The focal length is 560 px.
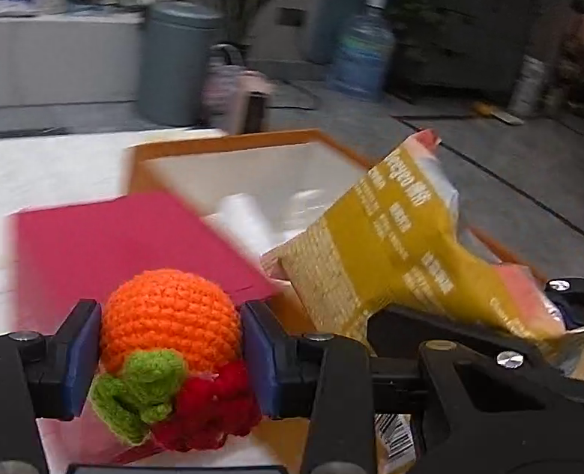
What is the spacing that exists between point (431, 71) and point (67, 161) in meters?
2.545

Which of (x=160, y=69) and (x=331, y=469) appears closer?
(x=331, y=469)

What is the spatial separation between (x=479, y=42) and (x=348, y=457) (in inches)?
127.42

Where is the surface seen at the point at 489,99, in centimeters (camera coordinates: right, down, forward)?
(132.2, -85.1, 342.5)

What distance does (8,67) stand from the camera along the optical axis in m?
1.544

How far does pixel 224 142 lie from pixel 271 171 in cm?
7.6

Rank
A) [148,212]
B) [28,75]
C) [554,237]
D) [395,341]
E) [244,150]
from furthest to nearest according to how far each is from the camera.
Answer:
[554,237]
[28,75]
[244,150]
[148,212]
[395,341]

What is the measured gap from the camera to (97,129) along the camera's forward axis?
1663 millimetres

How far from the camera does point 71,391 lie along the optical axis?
0.100m

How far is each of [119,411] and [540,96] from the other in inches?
158.83

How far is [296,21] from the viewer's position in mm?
2502

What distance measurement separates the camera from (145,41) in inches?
67.17

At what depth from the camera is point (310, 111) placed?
2307mm

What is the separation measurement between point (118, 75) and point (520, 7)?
2521 mm

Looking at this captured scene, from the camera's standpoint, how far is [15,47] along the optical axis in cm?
152.3

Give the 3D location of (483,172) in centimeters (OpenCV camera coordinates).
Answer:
(79.3, -24.6, 219.7)

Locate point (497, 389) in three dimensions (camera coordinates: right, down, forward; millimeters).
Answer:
(38, 27, 93)

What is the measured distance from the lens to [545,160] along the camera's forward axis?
8.643 feet

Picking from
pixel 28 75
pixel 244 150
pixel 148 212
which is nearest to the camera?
pixel 148 212

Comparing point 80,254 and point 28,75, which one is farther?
point 28,75

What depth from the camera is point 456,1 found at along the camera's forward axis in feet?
8.582

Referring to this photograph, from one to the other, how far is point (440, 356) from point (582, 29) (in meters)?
5.130

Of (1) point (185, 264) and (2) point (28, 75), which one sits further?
(2) point (28, 75)
